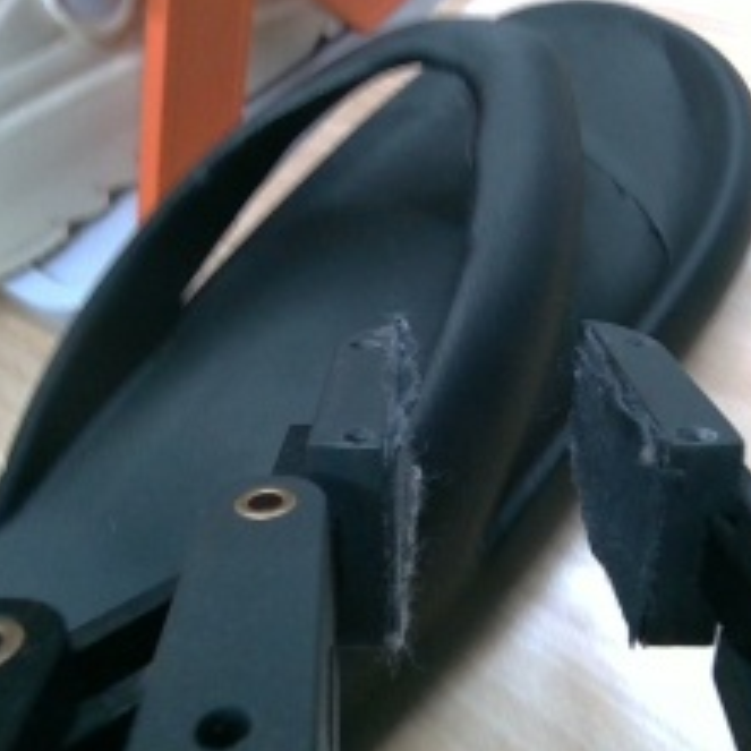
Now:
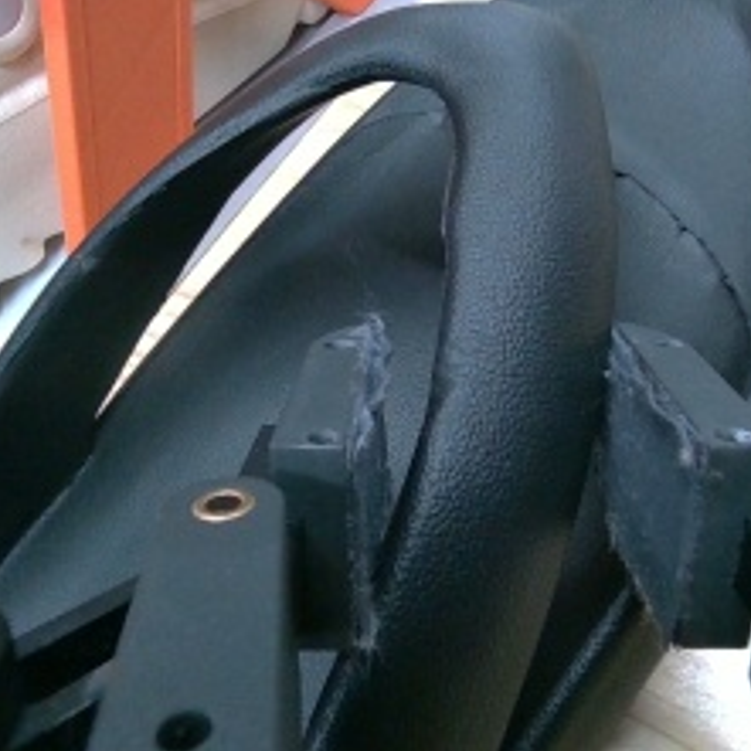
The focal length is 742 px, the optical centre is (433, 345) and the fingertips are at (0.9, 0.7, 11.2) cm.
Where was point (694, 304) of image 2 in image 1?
[630, 241]
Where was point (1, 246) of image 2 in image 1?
[79, 187]
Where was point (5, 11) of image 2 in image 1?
[108, 2]
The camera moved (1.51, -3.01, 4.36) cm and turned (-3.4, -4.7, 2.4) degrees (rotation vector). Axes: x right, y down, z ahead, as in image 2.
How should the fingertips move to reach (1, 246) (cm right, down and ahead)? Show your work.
Same point in image 1: (79, 187)
Lens distortion: small
With the camera's turn undone = (79, 187) rotated by (3.4, 4.7, -2.4) degrees = (140, 160)
Parallax in x = 140 - 1 = 139 px
Pixels from centre = 140 - 433 = -293 px
Depth = (focal length · move right - pixels from centre · move ahead) / parallax = (742 · 1.51 - (-293) · 4.36) / 139 = (1120.42 - (-1277.48)) / 139 = 2397.9 / 139 = 17.3 cm
Right of the camera = (x - centre x) · depth / focal length = (1 - 433) · 17.3 / 742 = -10.1 cm
Down from the camera = (y - centre y) · depth / focal length = (246 - 345) · 17.3 / 742 = -2.3 cm
Offset = (right, down, depth) - fingertips = (-10.1, -2.3, 17.3) - (0.9, 0.7, 11.2) = (-11.0, -3.0, 6.1) cm
Is that point where the fingertips would close? no
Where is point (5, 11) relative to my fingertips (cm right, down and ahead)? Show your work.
Same point in image 1: (108, 2)
Lens distortion: small
With the camera's turn undone = (108, 2) rotated by (3.4, 4.7, -2.4) degrees = (155, -28)
Parallax in x = 155 - 5 = 150 px
Pixels from centre = 155 - 433 = -278 px
Depth = (focal length · move right - pixels from centre · move ahead) / parallax = (742 · 1.51 - (-278) · 4.36) / 150 = (1120.42 - (-1212.08)) / 150 = 2332.5 / 150 = 15.6 cm
Right of the camera ≈ -9.2 cm
Down from the camera ≈ -7.1 cm
Offset = (right, down, depth) - fingertips = (-9.2, -7.1, 15.6) - (0.9, 0.7, 11.2) = (-10.1, -7.8, 4.4) cm
Is that point where the fingertips would close? no
